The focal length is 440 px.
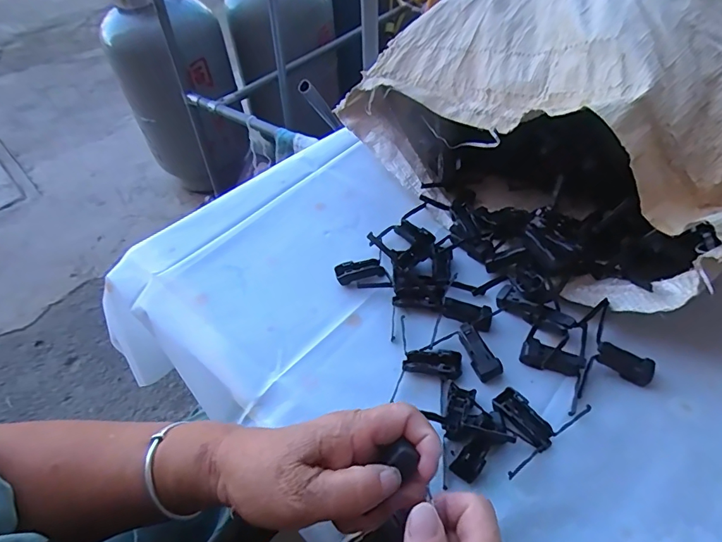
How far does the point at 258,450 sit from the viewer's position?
0.249m

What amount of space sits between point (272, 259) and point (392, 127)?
8.58 inches

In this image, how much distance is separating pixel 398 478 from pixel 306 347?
0.169 meters

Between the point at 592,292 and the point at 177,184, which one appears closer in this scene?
the point at 592,292

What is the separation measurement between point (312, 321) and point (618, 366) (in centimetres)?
25.9

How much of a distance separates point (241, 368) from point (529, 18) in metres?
0.418

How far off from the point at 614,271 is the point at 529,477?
0.660 ft

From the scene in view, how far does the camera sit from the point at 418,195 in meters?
0.493

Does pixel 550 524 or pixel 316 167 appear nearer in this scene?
pixel 550 524

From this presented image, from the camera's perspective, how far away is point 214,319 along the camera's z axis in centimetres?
41.2

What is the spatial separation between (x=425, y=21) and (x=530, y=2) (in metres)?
0.118

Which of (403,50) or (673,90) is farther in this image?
(403,50)

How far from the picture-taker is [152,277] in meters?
0.454

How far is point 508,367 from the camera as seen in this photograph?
373 mm

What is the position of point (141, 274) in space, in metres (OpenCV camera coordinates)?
(-0.227, 0.004, 0.458)

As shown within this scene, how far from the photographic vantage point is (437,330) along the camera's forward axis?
15.19 inches

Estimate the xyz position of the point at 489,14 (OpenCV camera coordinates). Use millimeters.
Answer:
(129, -258, 445)

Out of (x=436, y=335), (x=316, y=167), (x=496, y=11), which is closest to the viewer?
(x=436, y=335)

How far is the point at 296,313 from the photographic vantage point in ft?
1.371

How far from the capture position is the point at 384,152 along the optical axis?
0.533 metres

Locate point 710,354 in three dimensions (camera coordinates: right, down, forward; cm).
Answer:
(28.8, 6.9, 36.5)

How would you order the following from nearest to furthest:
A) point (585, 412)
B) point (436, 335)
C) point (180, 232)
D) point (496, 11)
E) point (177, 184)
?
point (585, 412)
point (436, 335)
point (496, 11)
point (180, 232)
point (177, 184)

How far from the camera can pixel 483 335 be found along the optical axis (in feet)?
1.279
